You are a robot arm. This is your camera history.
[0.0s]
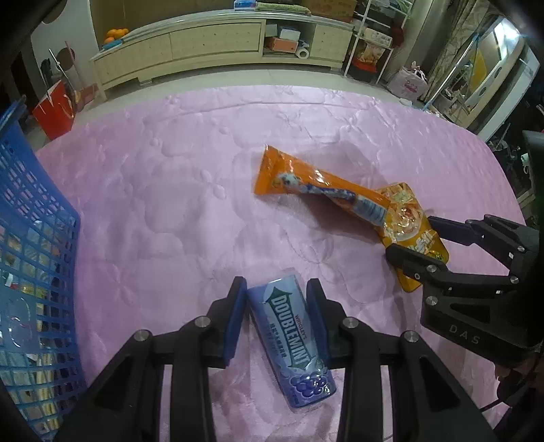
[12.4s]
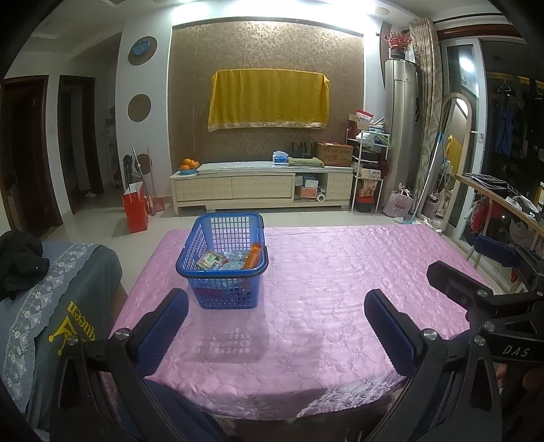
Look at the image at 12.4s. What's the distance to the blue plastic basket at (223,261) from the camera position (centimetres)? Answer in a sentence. The estimated depth of the blue plastic basket at (223,261) from the camera is 49.4 centimeters.
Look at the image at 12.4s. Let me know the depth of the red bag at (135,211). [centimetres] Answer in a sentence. The red bag at (135,211) appears at a camera distance of 148.7 centimeters.
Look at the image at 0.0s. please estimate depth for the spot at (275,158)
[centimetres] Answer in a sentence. The estimated depth of the spot at (275,158) from the camera is 15.3 centimeters.
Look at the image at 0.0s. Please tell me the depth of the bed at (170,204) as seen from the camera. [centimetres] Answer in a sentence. In camera coordinates, the bed at (170,204) has a depth of 15.2 centimeters.
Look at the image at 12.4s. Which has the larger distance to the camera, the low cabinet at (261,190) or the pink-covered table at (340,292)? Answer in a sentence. Checking the low cabinet at (261,190) against the pink-covered table at (340,292), the farther from the camera turns out to be the low cabinet.
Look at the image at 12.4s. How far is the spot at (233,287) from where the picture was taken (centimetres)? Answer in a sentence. As far as I can tell, the spot at (233,287) is 37.9 centimeters from the camera.
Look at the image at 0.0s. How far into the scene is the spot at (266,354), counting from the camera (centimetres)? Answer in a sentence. Relative to the camera, the spot at (266,354) sits at a depth of 11.8 centimeters.
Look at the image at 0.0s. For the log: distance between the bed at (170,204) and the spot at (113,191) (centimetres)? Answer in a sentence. The actual distance between the bed at (170,204) and the spot at (113,191) is close to 7.0 centimeters.
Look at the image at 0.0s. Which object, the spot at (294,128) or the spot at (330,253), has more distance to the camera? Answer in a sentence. When the spot at (294,128) and the spot at (330,253) are compared by camera distance, the farther is the spot at (294,128).
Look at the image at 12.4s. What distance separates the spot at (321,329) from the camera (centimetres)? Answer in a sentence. Relative to the camera, the spot at (321,329) sits at a depth of 38.6 centimeters.
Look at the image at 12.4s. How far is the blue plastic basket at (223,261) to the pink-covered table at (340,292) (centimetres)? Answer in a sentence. The blue plastic basket at (223,261) and the pink-covered table at (340,292) are 29.6 centimeters apart.
